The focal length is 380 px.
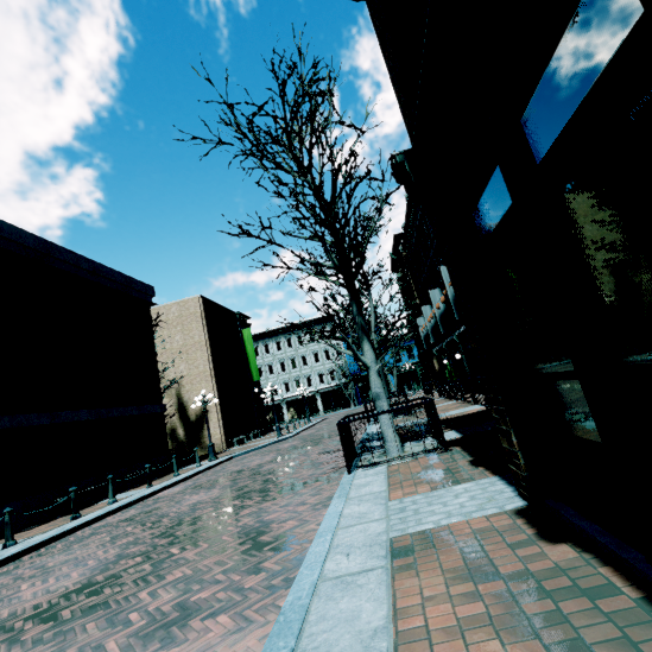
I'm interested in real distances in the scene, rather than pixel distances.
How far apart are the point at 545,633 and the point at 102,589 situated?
17.9 ft

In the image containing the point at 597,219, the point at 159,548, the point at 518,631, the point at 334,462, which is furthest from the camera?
the point at 334,462

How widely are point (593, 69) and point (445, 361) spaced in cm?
2756

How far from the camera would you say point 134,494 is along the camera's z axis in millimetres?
14070

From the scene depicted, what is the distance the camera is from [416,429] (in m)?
12.1

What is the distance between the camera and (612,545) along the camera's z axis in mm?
2572

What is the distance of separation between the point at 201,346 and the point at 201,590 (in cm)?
2643

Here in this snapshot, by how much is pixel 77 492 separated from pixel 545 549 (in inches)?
634

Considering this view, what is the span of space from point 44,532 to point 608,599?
13.1m

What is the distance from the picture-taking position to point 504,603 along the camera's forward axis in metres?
2.46

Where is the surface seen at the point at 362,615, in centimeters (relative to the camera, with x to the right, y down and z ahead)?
(26, 201, 273)

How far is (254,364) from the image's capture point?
36493mm

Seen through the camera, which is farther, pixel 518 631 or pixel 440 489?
pixel 440 489

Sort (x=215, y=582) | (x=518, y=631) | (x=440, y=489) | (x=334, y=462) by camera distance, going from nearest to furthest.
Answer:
(x=518, y=631), (x=215, y=582), (x=440, y=489), (x=334, y=462)

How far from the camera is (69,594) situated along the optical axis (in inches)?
215

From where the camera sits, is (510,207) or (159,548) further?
(159,548)

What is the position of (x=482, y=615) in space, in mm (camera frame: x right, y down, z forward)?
(988, 1811, 2407)

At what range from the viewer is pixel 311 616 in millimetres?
2900

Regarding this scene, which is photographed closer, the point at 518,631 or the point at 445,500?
the point at 518,631

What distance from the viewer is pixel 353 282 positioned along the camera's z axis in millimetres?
9273

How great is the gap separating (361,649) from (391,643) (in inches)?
7.3

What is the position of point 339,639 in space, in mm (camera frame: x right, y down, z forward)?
(92, 2017, 2541)

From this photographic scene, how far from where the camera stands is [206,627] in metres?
3.50
